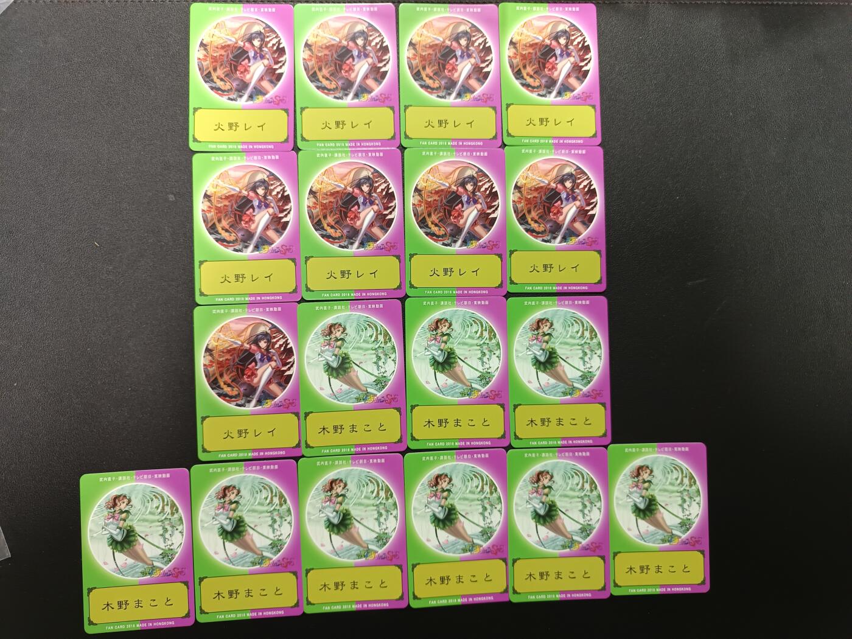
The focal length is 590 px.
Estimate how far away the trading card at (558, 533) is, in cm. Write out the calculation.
Opposite edges: (557, 448), (560, 600)
Actual span ≈ 8.9 cm
Span in the image = √((560 - 557)² + (600 - 448)²) = 152 px
Depth = focal length · actual span / span in the image = 590 · 8.9 / 152 = 34.5 cm
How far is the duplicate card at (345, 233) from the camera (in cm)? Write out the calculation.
Opposite edges: (351, 149), (351, 298)
Actual span ≈ 8.7 cm
Span in the image = 298 - 149 = 149 px
Depth = focal length · actual span / span in the image = 590 · 8.7 / 149 = 34.4 cm
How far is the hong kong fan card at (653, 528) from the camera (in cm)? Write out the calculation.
Opposite edges: (656, 443), (661, 593)
Actual span ≈ 8.9 cm
Span in the image = √((661 - 656)² + (593 - 443)²) = 150 px
Depth = focal length · actual span / span in the image = 590 · 8.9 / 150 = 35.0 cm
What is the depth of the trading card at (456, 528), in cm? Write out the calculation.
Opposite edges: (454, 450), (459, 605)
Actual span ≈ 9.0 cm
Span in the image = √((459 - 454)² + (605 - 450)²) = 155 px
Depth = focal length · actual span / span in the image = 590 · 9.0 / 155 = 34.3 cm
